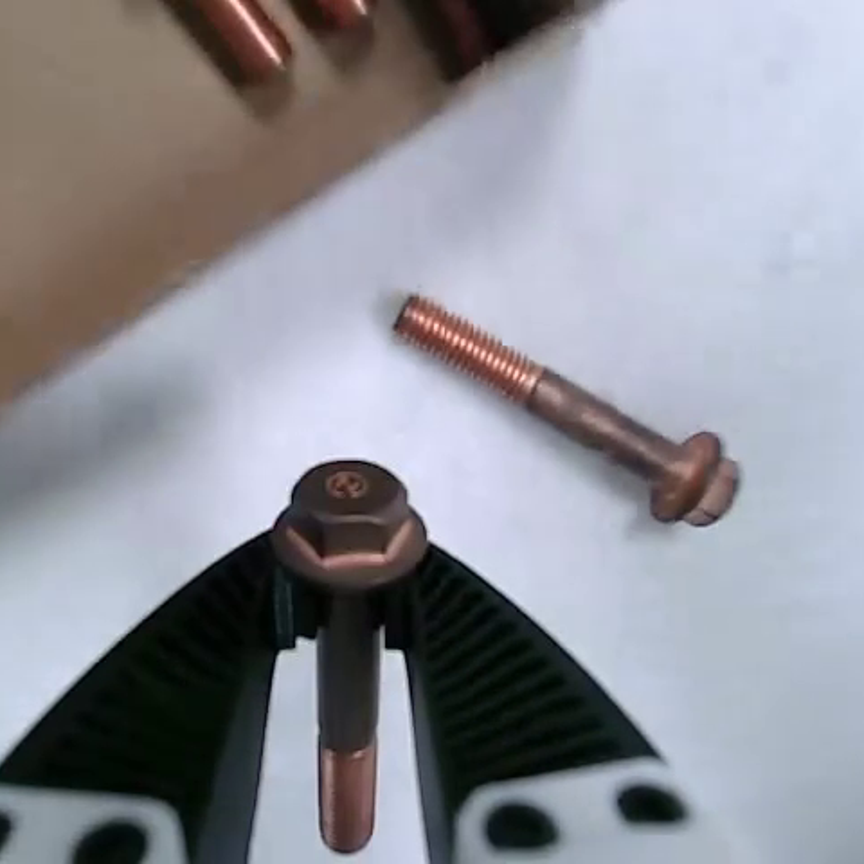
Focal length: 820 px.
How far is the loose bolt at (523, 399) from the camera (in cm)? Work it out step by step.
Actual size ≈ 6.8 cm
Opposite edges: (405, 343), (733, 500)
Size in the image = √((733 - 405)² + (500 - 343)²) = 364 px
Distance from the camera = focal length · actual size / size in the image = 820 · 6.8 / 364 = 15.3 cm
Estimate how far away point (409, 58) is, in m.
0.137
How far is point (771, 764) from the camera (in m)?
0.196
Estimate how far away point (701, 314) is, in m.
0.154
